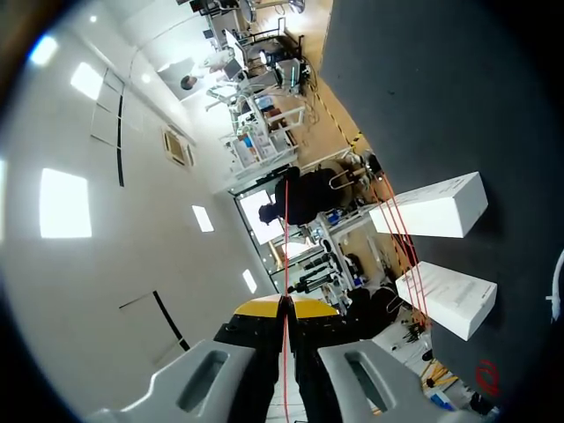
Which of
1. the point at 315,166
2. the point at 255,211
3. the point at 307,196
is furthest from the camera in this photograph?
the point at 255,211

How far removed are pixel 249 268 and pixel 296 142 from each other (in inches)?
147.04

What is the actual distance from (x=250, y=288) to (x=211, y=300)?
2120 mm

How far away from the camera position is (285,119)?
12.749 feet

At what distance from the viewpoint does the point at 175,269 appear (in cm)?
207.5

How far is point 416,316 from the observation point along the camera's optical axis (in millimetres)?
1795

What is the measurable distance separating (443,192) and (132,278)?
213.0 centimetres

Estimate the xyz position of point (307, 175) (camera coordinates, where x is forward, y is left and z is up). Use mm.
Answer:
(1657, -185, 361)

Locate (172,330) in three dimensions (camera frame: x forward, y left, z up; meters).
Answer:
(1.403, 1.209, -1.218)

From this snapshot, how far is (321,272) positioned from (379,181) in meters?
3.049

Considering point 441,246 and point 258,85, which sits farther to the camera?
point 258,85

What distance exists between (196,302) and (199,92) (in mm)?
5899

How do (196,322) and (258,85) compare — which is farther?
(258,85)

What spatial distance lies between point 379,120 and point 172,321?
7.582ft

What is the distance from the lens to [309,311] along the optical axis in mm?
79

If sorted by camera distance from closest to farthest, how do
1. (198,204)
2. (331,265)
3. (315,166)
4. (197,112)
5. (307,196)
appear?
(307,196) → (315,166) → (331,265) → (198,204) → (197,112)

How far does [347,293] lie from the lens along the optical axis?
1.875m

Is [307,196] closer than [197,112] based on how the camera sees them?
Yes

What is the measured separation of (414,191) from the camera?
1.131ft

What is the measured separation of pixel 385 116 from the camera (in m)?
0.344

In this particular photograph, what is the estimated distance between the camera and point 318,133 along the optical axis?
9.014 feet

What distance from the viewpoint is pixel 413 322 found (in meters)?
1.896

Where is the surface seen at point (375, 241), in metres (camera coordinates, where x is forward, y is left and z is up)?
(2.482, -1.304, -0.385)
